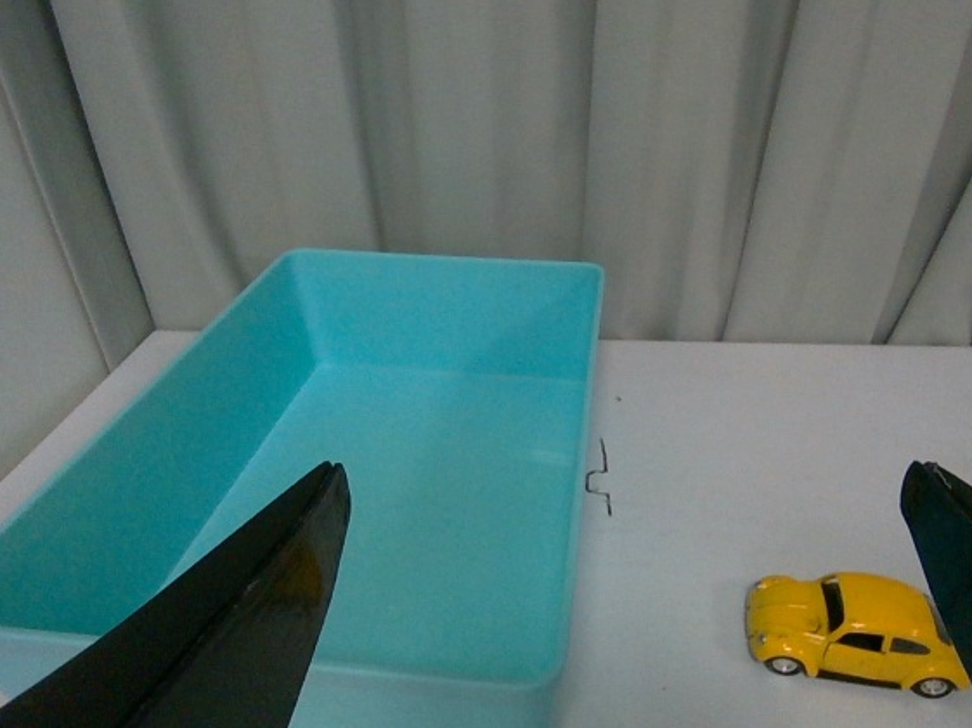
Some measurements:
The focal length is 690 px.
the small dark squiggle seen at [607, 498] vs the yellow beetle toy seen at [855, 633] nearest fingers: The yellow beetle toy.
